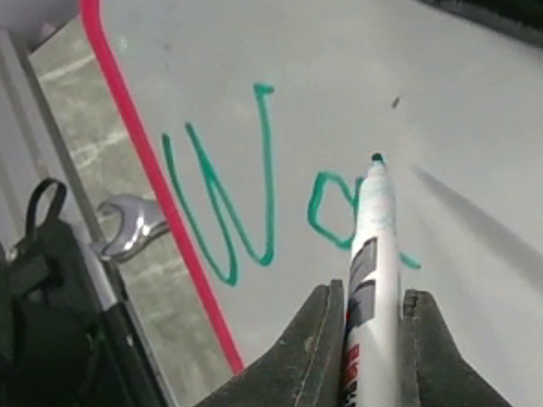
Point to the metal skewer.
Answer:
No metal skewer visible.
How distant is the white marker at pixel x=372, y=231 from the spot at x=300, y=74?
Answer:
6 cm.
How much distance separates the camera from the spot at x=529, y=400?
Answer:
22 cm.
